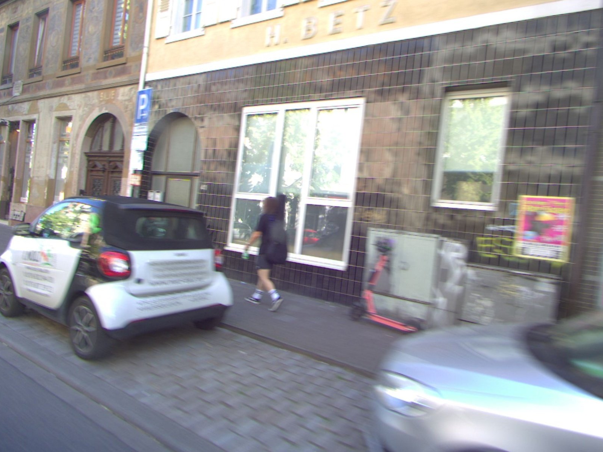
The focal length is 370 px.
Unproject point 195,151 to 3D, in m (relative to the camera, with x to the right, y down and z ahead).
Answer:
(-2.60, -1.75, 9.39)

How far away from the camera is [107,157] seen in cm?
1144

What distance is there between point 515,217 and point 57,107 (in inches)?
555

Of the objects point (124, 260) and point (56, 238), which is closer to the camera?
point (124, 260)

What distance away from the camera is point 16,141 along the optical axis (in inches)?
603

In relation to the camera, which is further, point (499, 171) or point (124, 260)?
point (499, 171)

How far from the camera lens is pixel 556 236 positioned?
15.9 ft

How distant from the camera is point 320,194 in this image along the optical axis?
7.14 meters

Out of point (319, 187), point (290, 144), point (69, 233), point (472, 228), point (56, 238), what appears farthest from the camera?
point (290, 144)

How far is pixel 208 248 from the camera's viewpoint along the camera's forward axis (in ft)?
14.5

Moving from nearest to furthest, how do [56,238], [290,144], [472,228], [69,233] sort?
[69,233]
[56,238]
[472,228]
[290,144]

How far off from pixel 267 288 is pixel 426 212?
9.60 ft

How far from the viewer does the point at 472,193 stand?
227 inches

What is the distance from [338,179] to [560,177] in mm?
3467

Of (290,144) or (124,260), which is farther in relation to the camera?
(290,144)

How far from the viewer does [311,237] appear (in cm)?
718

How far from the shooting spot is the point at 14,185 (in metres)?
14.4

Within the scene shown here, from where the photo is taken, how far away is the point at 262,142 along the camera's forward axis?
26.4ft

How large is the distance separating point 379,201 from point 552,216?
2530mm

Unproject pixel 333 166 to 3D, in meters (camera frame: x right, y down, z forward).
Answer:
(0.61, -1.08, 7.06)

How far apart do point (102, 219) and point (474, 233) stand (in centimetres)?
482

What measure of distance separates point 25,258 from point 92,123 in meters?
8.70

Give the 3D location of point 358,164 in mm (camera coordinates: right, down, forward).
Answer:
(1018, -1049, 6544)
